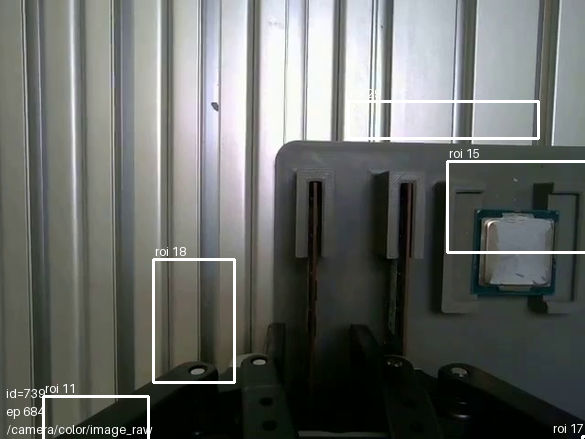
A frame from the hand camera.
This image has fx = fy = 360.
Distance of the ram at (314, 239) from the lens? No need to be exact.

Approximately 0.15 meters

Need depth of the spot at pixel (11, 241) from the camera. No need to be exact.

Approximately 0.17 meters

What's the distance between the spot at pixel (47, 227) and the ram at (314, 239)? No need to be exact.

Approximately 0.13 meters

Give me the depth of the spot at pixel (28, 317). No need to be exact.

Approximately 0.17 meters

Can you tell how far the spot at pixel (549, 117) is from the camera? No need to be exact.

Approximately 0.17 meters

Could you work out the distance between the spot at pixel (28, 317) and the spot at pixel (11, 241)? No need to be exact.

Approximately 0.04 meters

